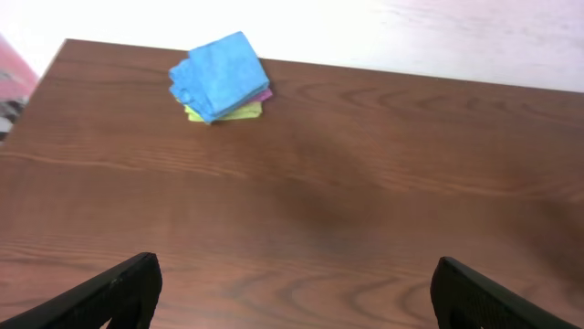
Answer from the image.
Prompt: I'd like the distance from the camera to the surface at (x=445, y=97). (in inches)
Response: Depth: 30.5 inches.

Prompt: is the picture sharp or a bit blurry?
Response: it's a bit soft and blurry overall.

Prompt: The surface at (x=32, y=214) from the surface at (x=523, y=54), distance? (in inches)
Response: Just about 46.5 inches.

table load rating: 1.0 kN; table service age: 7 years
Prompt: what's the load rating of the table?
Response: the table's load rating is 1.0 kN.

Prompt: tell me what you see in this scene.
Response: a dark brown wooden surface fills most of the view, with a small stack of folded cloth-like pieces near its far edge. two dark gripper fingers poke in from the bottom corners, and the area beyond the surface is white.

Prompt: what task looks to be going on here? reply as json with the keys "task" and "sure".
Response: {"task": "possibly folding or stacking cloths", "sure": false}

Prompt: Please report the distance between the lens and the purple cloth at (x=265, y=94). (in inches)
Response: Looks like 25.8 inches.

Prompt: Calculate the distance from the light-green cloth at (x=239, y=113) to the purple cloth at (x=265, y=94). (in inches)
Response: It's about 2.9 inches.

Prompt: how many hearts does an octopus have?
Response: an octopus has three hearts.

